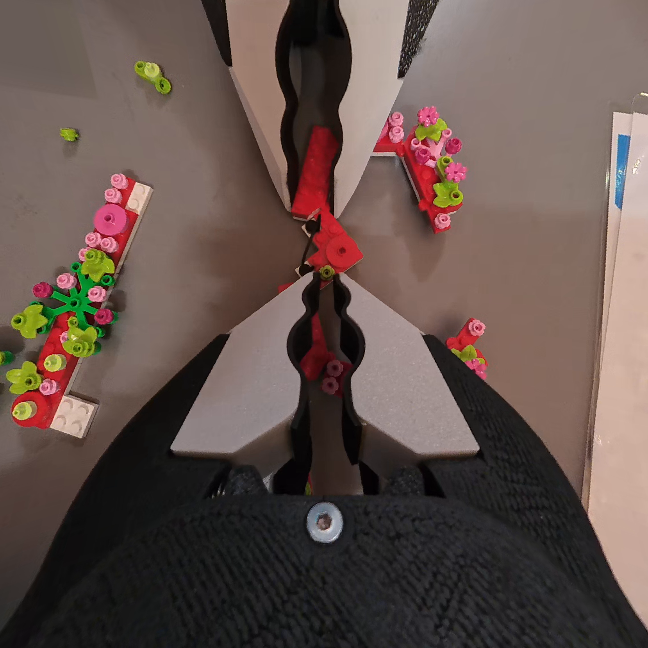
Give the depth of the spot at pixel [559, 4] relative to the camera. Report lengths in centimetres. About 17.1cm from the camera.
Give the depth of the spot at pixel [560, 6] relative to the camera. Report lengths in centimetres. About 17.1cm from the camera.
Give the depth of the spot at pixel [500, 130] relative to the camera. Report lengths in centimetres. About 16.9cm from the camera.
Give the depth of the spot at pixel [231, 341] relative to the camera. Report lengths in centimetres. About 9.5cm from the camera.
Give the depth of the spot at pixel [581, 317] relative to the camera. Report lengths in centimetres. About 16.7cm from the camera.
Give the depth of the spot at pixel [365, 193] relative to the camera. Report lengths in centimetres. About 16.7cm from the camera.
